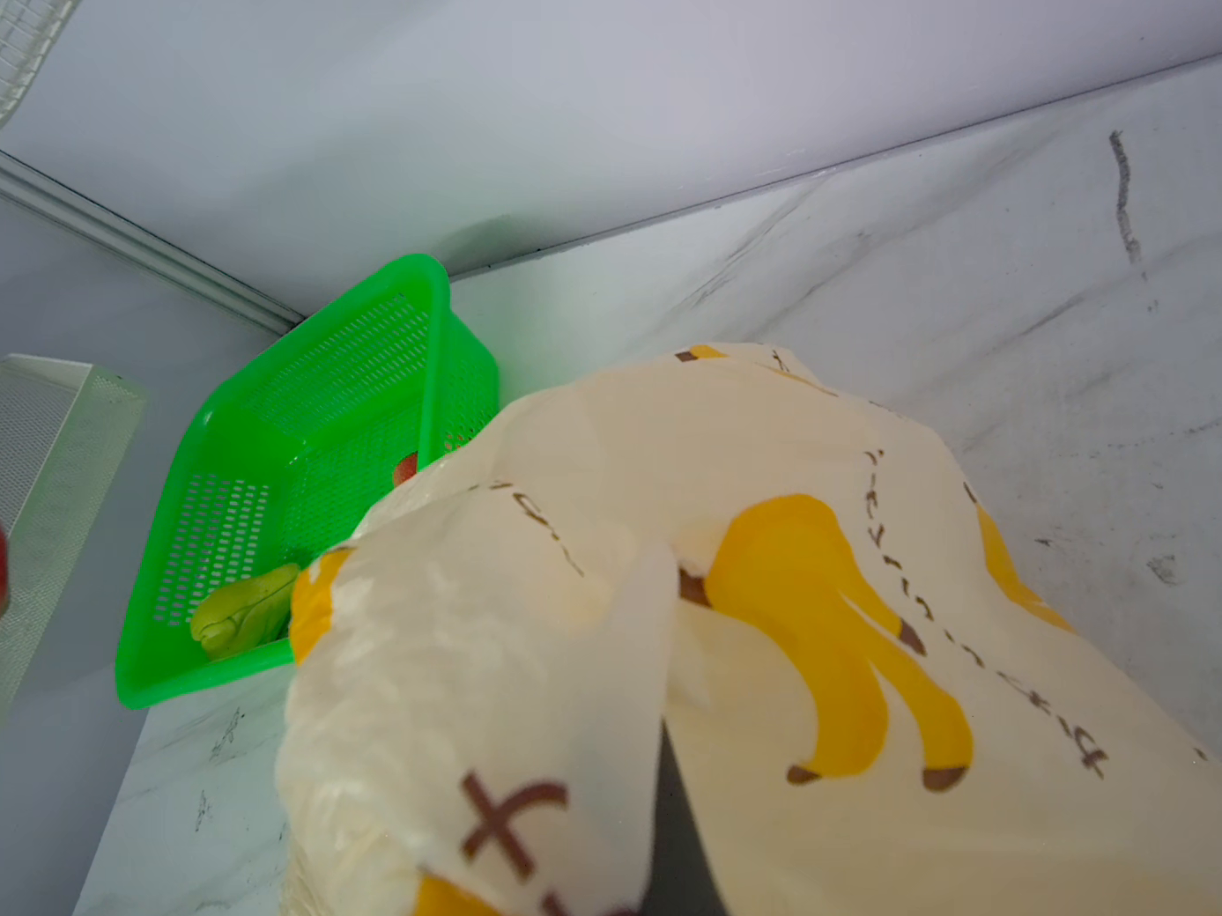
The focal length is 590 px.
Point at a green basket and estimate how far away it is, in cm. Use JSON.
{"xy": [374, 384], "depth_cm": 54.2}
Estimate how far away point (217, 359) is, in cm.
73.9
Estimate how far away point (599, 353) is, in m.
0.435
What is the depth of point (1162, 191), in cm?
27.2
